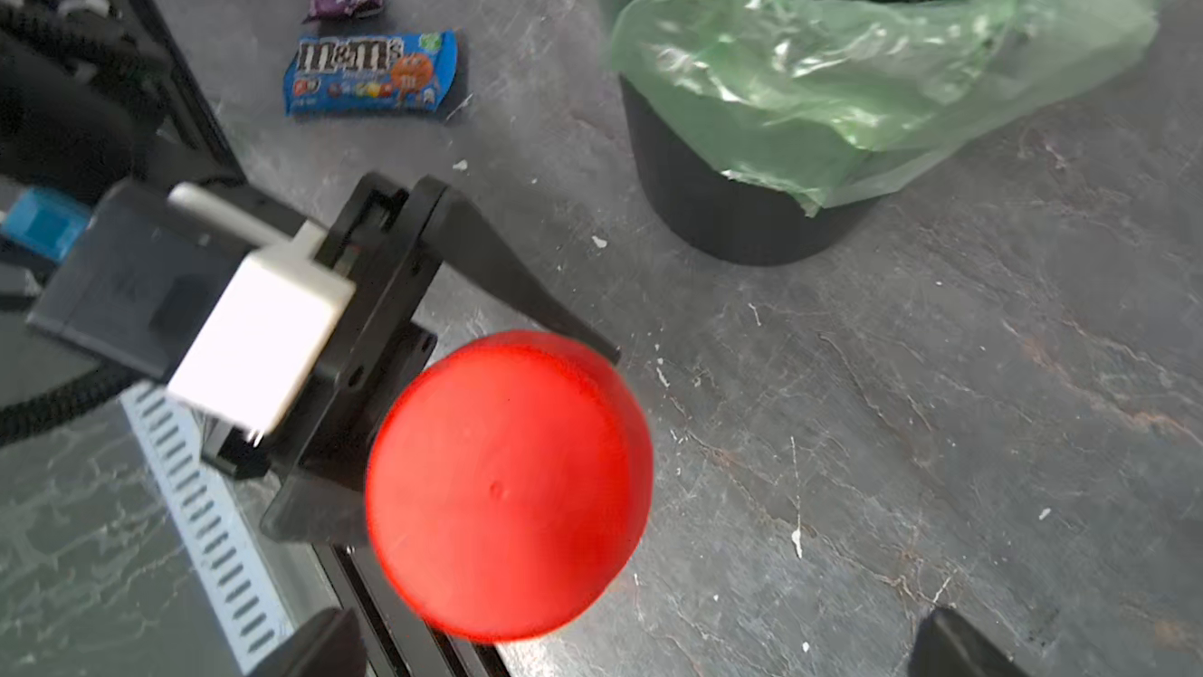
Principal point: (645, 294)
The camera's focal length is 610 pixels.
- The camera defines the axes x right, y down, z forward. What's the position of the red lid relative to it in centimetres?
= (-2.8, 3.6, 13.9)
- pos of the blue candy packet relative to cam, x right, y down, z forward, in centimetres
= (-21.1, -14.9, 44.6)
